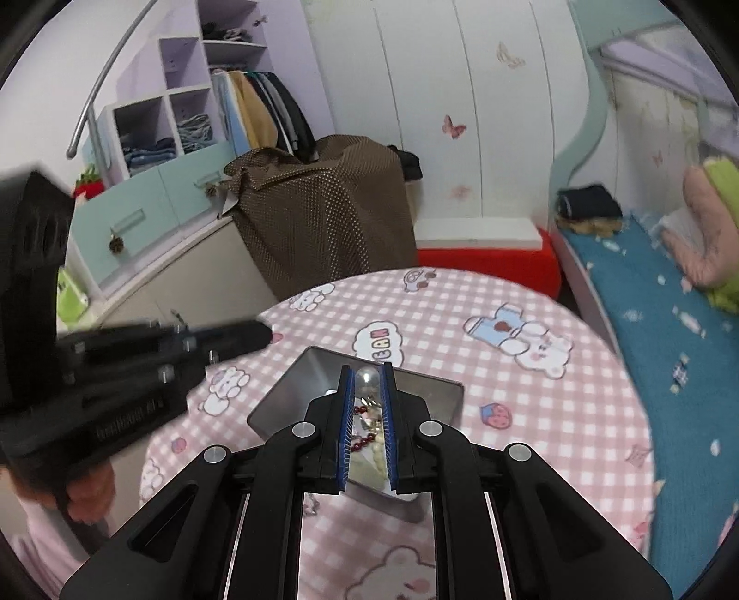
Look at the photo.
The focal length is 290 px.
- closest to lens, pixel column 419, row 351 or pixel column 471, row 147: Pixel column 419, row 351.
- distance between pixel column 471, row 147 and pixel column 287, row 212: 98.7 cm.
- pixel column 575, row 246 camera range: 94.2 cm.
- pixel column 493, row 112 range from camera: 104.9 cm.
